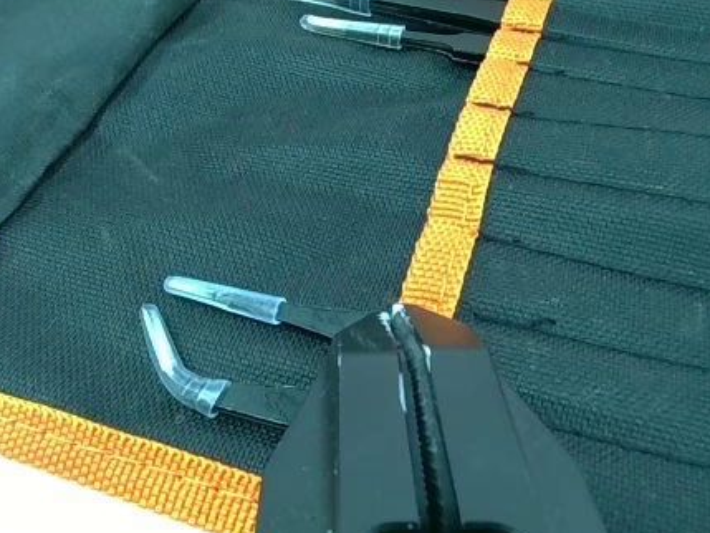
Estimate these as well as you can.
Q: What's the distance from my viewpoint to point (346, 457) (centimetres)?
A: 6.3
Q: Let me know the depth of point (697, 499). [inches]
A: 3.6
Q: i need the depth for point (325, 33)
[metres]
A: 0.161
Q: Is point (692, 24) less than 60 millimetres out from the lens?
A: No.
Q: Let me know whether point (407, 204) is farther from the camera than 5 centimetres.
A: Yes.
